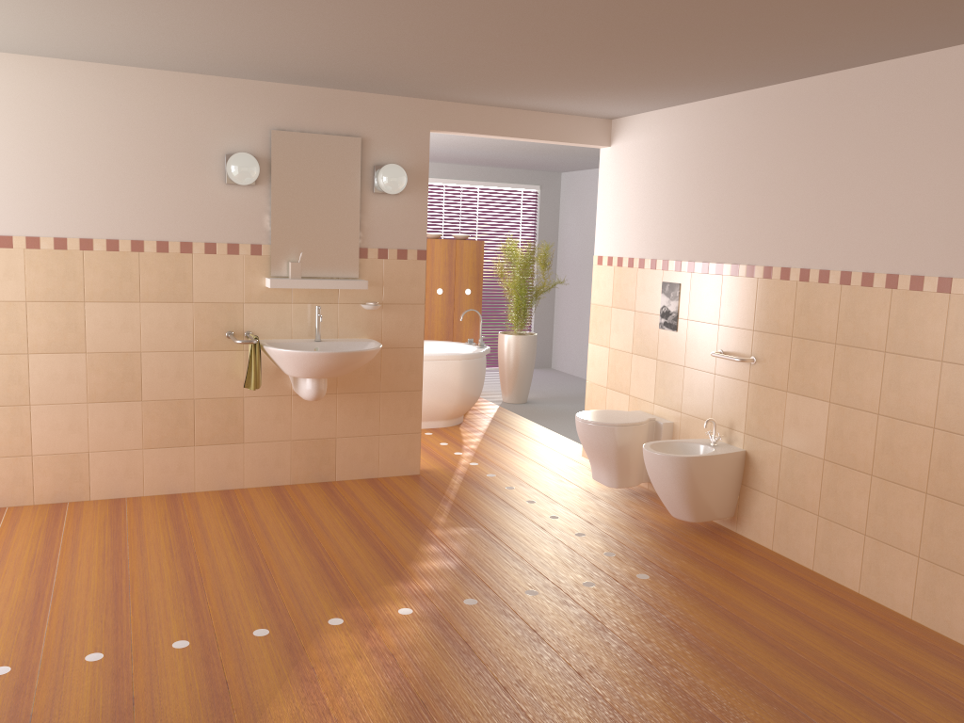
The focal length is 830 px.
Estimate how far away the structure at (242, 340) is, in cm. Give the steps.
Endpoints: (225, 333), (258, 342)
True size ≈ 18.0 cm
Size in the image = sqrt((258 - 225)^2 + (342 - 333)^2) = 34 px
Depth = focal length * true size / size in the image = 830 * 18.0 / 34 = 439.4 cm
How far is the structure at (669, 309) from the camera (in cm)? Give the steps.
Endpoints: (671, 282), (667, 330)
True size ≈ 27.9 cm
Size in the image = sqrt((671 - 667)^2 + (330 - 282)^2) = 48 px
Depth = focal length * true size / size in the image = 830 * 27.9 / 48 = 482.4 cm
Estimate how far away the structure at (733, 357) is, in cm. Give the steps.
Endpoints: (710, 353), (756, 360)
True size ≈ 23.9 cm
Size in the image = sqrt((756 - 710)^2 + (360 - 353)^2) = 47 px
Depth = focal length * true size / size in the image = 830 * 23.9 / 47 = 422.1 cm
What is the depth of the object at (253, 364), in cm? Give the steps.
Endpoints: (253, 333), (252, 390)
True size ≈ 30.8 cm
Size in the image = sqrt((253 - 252)^2 + (390 - 333)^2) = 57 px
Depth = focal length * true size / size in the image = 830 * 30.8 / 57 = 448.5 cm
